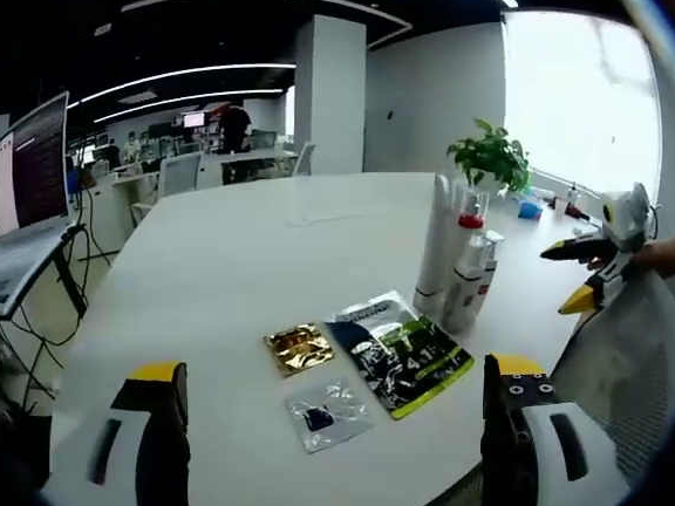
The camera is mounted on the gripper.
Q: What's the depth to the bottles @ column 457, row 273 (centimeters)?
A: roughly 25.3 cm
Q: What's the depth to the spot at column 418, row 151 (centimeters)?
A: roughly 294.6 cm
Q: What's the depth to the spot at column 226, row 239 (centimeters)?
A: roughly 50.6 cm
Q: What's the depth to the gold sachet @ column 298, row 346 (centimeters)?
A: roughly 26.2 cm
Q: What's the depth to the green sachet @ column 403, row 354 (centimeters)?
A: roughly 24.8 cm
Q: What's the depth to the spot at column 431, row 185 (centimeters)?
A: roughly 109.3 cm
